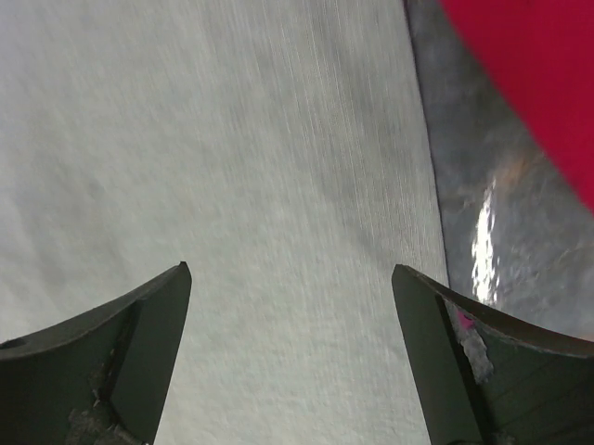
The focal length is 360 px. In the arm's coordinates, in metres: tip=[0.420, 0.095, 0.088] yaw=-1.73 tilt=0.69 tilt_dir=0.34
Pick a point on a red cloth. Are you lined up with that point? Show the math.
Red cloth: pixel (533, 45)
Where the gripper would land if lowered vertically: (338, 225)
Error right in the image: about 0.085 m
Error up in the image: about 0.090 m
Image right, in the arm's axes = (cos(yaw), sin(yaw)) = (cos(-1.73), sin(-1.73)) = (-0.159, -0.987)
Image up, in the arm's axes = (-sin(yaw), cos(yaw)) = (0.987, -0.159)
Move = error right * image right + error up * image up = 0.085 * (-0.159, -0.987) + 0.090 * (0.987, -0.159) = (0.075, -0.098) m
Goal = tip + move = (0.420, 0.095) + (0.075, -0.098) = (0.495, -0.003) m
Distance to move = sqrt(0.075^2 + (-0.098)^2) = 0.123 m
Lined up (within 0.02 m)? 0.123 >= 0.02, so no
